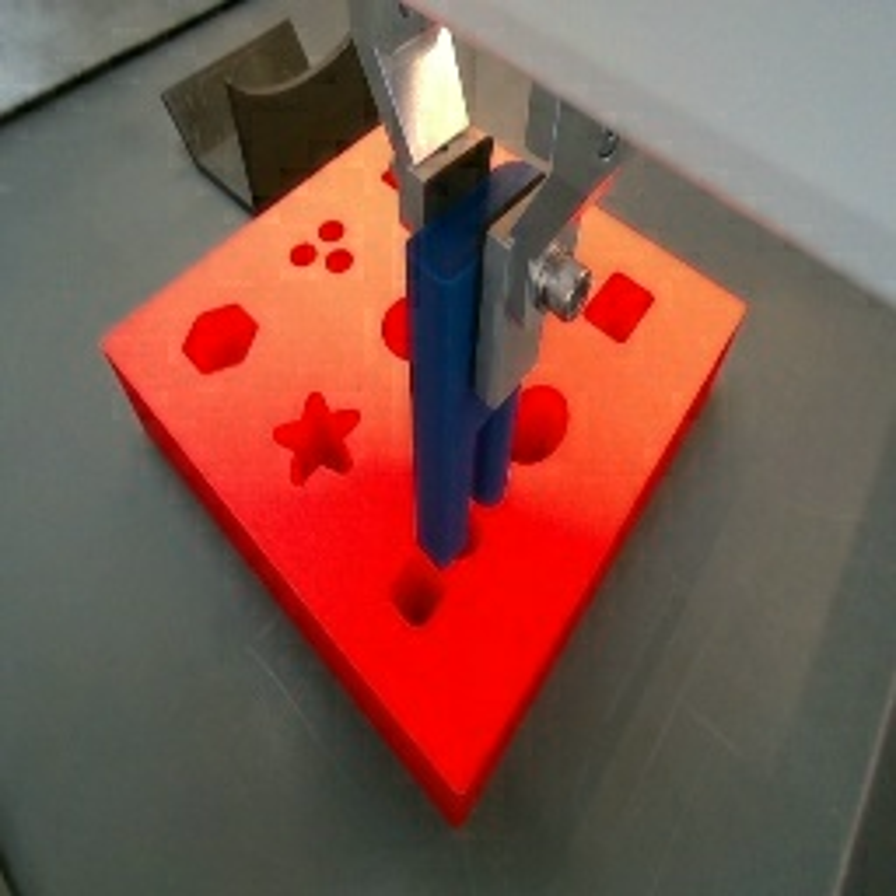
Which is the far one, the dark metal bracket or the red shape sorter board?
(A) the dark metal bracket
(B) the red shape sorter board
A
